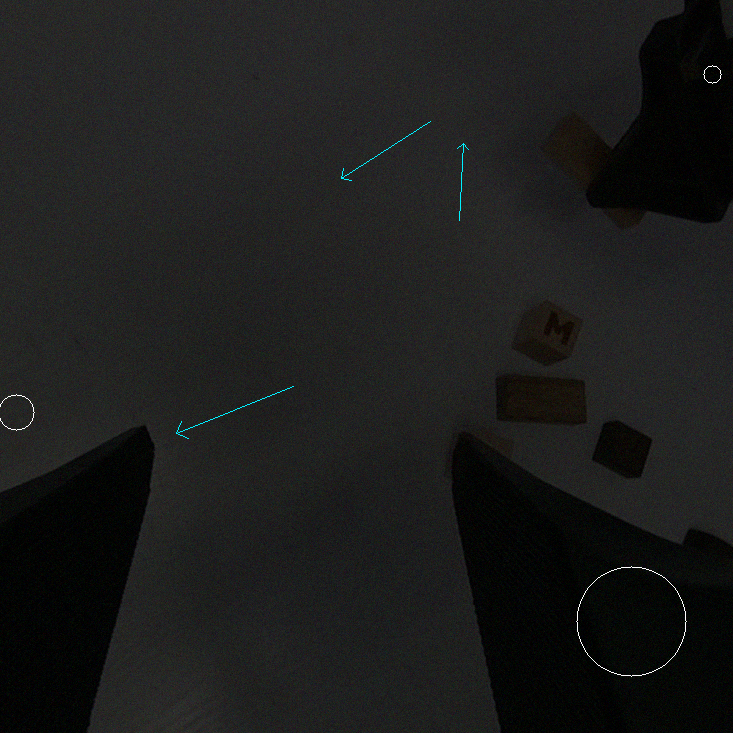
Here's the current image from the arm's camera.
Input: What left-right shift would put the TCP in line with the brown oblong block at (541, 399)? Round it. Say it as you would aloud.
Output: right fifteen centimetres
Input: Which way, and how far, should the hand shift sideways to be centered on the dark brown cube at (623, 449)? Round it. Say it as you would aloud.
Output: right twenty-one centimetres
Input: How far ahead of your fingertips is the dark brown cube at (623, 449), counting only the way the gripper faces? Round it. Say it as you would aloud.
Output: fourteen centimetres
